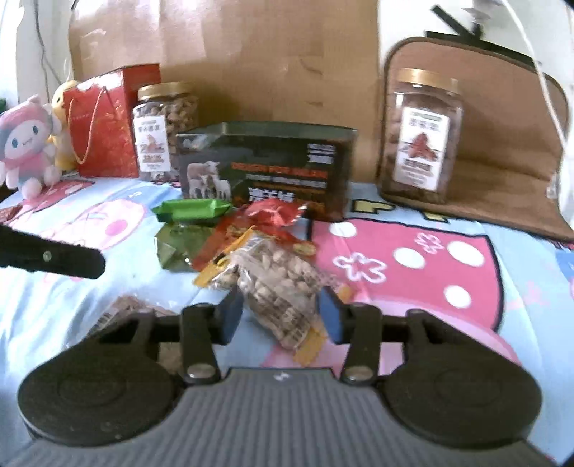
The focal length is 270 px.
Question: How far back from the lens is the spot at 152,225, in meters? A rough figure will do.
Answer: 0.27 meters.

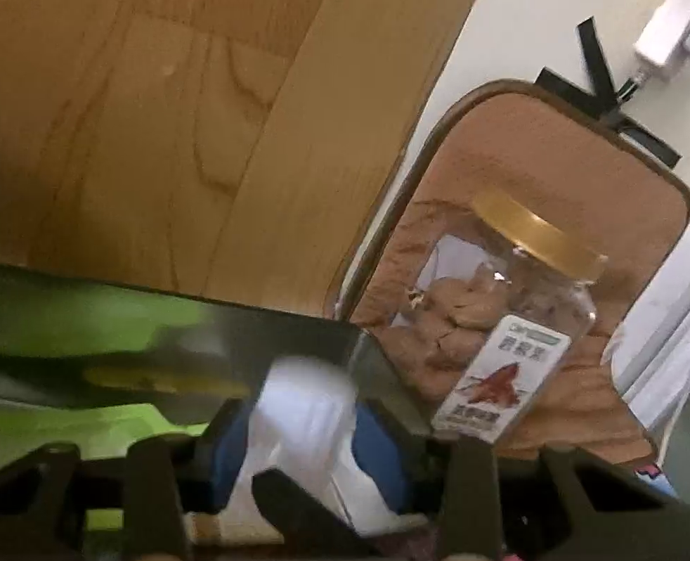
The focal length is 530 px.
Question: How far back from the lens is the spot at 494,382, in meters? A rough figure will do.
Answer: 0.29 meters.

